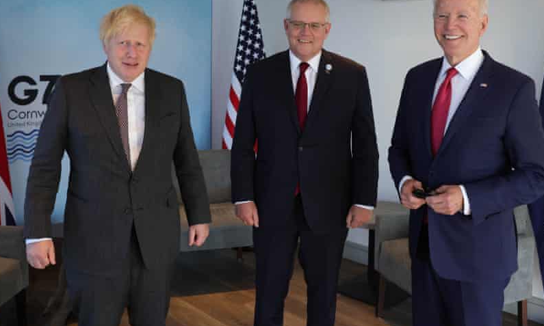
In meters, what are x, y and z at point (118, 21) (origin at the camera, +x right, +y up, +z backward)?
(-0.52, 0.48, -1.81)

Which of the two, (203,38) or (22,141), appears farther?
(203,38)

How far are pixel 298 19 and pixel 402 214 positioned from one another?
169 cm

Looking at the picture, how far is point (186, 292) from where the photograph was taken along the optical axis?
12.4 ft

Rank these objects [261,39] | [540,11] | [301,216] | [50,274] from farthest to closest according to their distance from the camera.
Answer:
[261,39]
[50,274]
[540,11]
[301,216]

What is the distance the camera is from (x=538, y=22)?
327cm

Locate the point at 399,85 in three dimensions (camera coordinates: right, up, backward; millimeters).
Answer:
(977, 590, -4128)

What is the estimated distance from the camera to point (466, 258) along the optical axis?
179 cm

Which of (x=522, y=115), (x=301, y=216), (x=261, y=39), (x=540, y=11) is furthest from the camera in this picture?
(x=261, y=39)

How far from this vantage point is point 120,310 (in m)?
2.00

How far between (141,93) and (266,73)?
61cm

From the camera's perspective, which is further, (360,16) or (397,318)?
(360,16)

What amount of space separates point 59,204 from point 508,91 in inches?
141

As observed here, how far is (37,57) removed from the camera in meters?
4.10

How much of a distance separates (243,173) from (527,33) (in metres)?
2.13

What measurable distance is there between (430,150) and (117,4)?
3447 mm

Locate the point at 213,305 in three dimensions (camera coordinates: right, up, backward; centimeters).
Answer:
(-39, -94, -356)

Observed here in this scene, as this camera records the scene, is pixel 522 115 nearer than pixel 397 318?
Yes

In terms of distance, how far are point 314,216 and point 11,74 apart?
286 centimetres

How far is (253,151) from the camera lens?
95.8 inches

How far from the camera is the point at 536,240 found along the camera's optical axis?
121 inches

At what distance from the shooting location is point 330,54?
236 centimetres

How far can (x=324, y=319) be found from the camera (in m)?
2.42
